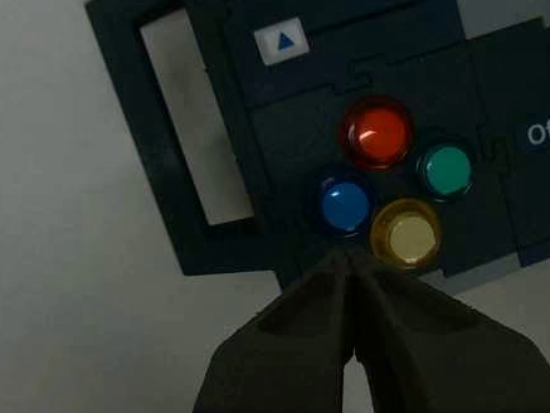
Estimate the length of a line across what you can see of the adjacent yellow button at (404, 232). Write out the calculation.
Real size ≈ 3.2 cm
Opposite edges: (372, 222), (441, 243)
Size in pixels = √((441 − 372)² + (243 − 222)²) = 72 px
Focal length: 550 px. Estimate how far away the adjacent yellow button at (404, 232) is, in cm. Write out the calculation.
Distance = focal length × real size / size in pixels = 550 × 3.2 / 72 = 24.4 cm
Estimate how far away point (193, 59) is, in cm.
27.9
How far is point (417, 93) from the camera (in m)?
0.24
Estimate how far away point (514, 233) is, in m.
0.26
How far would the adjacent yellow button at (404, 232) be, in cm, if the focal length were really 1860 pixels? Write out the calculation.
Distance = focal length × real size / size in pixels = 1860 × 3.2 / 72 = 82.7 cm
